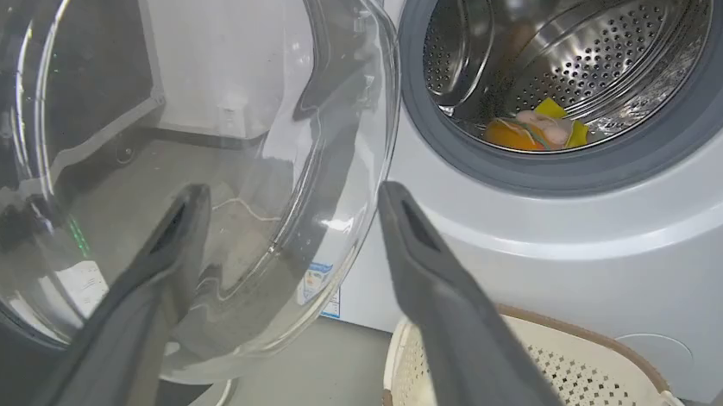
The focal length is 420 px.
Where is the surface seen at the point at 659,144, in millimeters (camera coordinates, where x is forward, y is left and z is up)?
(485, -315, 63)

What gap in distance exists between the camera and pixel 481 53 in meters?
0.824

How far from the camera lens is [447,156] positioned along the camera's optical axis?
21.17 inches

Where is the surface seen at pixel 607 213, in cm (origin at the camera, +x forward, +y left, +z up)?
(53.5, -28.5, -1.1)

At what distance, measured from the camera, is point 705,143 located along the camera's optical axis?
1.548ft

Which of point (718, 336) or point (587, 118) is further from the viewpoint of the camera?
point (587, 118)

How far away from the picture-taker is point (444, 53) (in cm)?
83.0

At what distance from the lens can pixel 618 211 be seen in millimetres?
531

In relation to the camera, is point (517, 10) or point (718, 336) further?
point (517, 10)

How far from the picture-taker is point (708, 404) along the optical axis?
0.684 meters

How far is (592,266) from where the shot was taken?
1.838ft

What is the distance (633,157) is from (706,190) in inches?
3.19

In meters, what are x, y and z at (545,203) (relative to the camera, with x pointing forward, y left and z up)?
(0.546, -0.220, 0.000)

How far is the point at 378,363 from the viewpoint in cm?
69.6

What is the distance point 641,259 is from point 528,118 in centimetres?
29.7

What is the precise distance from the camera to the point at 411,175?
0.558 metres

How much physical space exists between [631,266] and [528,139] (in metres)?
0.237

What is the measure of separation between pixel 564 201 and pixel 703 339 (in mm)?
258

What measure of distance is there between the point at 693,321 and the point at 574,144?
0.910ft

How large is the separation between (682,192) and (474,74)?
0.442 m
